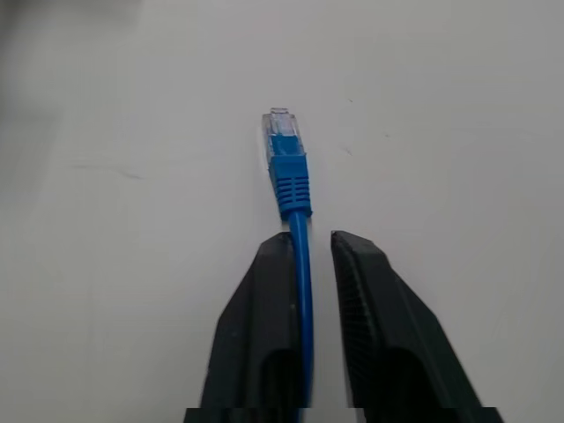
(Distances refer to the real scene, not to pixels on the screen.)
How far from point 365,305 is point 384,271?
0.010m

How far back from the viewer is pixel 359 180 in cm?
12.5

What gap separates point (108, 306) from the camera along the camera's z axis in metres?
0.092

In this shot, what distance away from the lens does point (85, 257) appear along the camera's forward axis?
97 mm

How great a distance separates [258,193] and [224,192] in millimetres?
12

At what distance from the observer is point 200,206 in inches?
4.40

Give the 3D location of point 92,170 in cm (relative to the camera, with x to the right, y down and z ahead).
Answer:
(-5.9, -1.3, 11.0)

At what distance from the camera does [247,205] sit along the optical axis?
11.6cm

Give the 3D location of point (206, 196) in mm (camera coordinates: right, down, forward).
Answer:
(-23, -5, 114)

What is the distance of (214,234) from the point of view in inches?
4.30

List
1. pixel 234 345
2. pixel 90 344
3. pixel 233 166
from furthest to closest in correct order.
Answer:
pixel 233 166 > pixel 90 344 > pixel 234 345

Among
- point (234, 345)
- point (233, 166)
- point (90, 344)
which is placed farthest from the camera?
point (233, 166)

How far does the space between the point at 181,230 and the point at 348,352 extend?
0.060 metres

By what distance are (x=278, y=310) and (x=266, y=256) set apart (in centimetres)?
1.7

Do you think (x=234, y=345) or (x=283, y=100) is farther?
(x=283, y=100)

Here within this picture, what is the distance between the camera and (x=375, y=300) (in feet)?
0.218

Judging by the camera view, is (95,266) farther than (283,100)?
No

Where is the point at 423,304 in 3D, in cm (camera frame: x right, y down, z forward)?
(2.9, 1.9, 6.9)

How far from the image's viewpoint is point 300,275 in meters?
0.093

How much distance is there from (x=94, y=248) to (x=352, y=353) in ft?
0.246

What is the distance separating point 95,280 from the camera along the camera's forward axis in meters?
0.094
